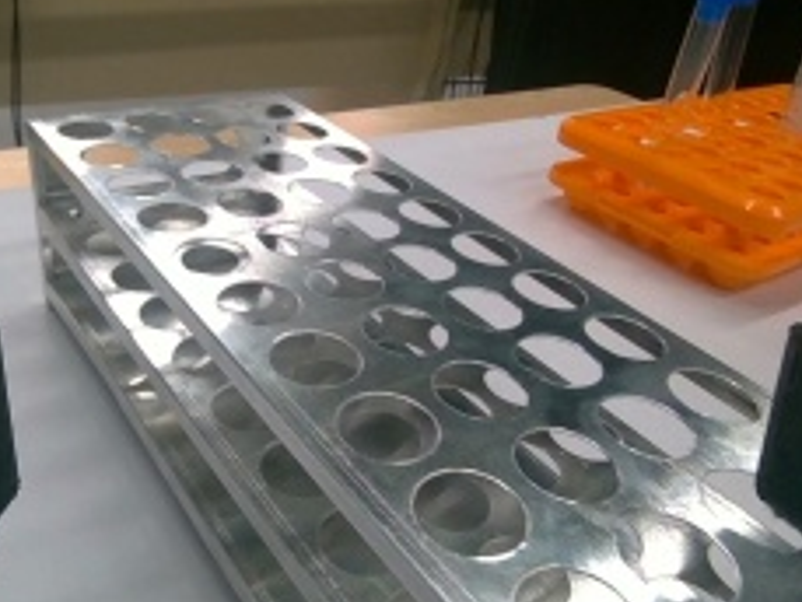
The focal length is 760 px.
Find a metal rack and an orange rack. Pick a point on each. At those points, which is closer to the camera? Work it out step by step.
Metal rack: pixel (467, 439), depth ≈ 13.8 cm
Orange rack: pixel (733, 194), depth ≈ 33.6 cm
Depths: 13.8 < 33.6
Closer to the camera: metal rack
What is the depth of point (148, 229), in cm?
19.7
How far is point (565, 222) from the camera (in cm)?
40.7
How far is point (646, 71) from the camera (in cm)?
136.1
